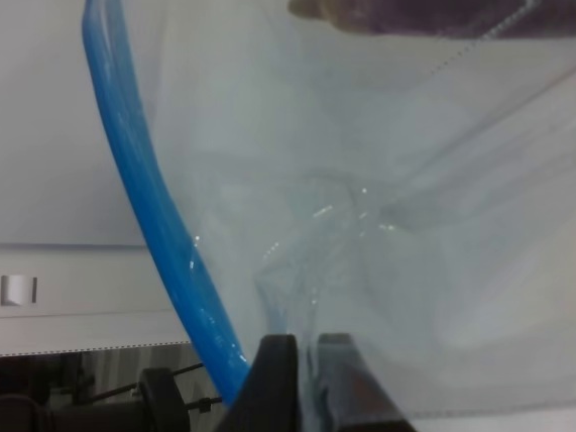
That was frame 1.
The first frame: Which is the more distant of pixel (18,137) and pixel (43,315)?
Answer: Pixel (43,315)
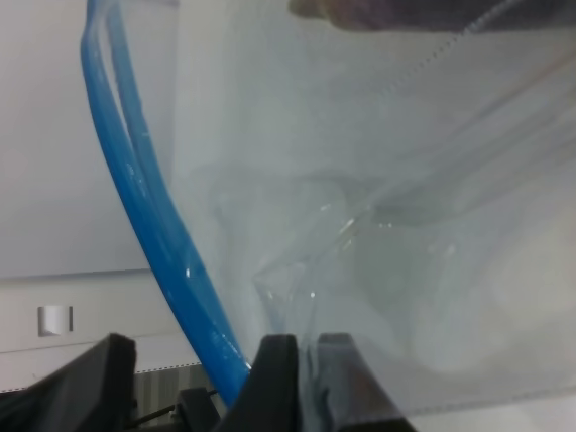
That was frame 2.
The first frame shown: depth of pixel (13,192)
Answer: 0.90 m
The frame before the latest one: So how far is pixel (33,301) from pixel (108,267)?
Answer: 0.18 m
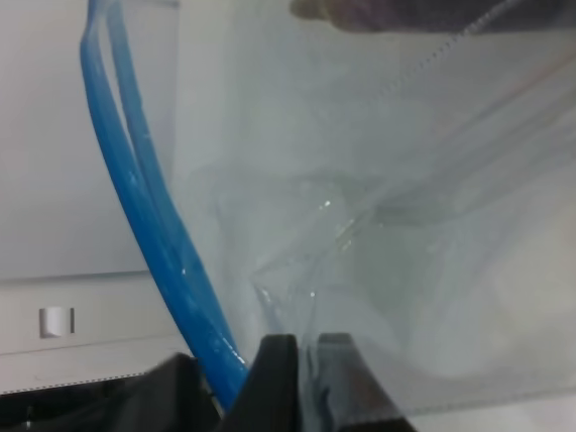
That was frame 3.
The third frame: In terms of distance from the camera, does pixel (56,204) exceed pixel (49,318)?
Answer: No
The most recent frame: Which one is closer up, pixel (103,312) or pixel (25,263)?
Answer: Pixel (25,263)
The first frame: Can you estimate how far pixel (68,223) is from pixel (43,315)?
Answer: 0.57 m
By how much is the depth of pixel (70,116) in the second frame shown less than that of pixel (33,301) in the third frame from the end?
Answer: 0.54 m
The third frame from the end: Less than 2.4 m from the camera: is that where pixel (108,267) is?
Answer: Yes
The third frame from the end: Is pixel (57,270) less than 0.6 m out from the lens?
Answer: No
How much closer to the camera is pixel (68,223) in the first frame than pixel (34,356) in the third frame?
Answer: 0.44 m
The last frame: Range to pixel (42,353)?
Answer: 1.41 m
